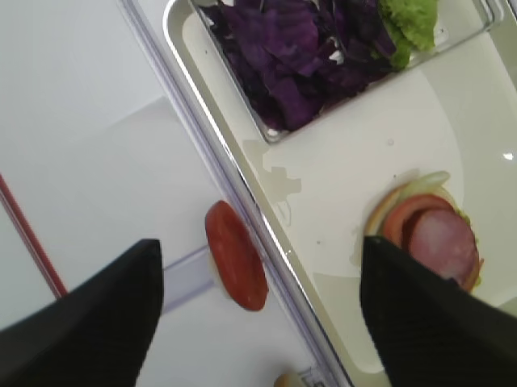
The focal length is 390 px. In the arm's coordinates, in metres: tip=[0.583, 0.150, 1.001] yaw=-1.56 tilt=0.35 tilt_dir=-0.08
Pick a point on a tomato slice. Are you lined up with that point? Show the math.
Tomato slice: pixel (234, 251)
Spot straight below the gripper: (250, 201)
Error right in the image ≈ -0.012 m
Error up in the image ≈ -0.032 m
Image right, in the arm's axes = (cos(yaw), sin(yaw)) = (cos(-1.56), sin(-1.56)) = (0.011, -1.000)
Image up, in the arm's axes = (-sin(yaw), cos(yaw)) = (1.000, 0.011)
Move = error right × image right + error up × image up = -0.012 × (0.011, -1.000) + (-0.032) × (1.000, 0.011) = (-0.032, 0.012) m
New position = tip + move = (0.583, 0.150) + (-0.032, 0.012) = (0.551, 0.162) m
Length of the move = √((-0.032)² + 0.012²) = 0.034 m
Lined up (within 0.02 m)? 0.034 ≥ 0.02, so no
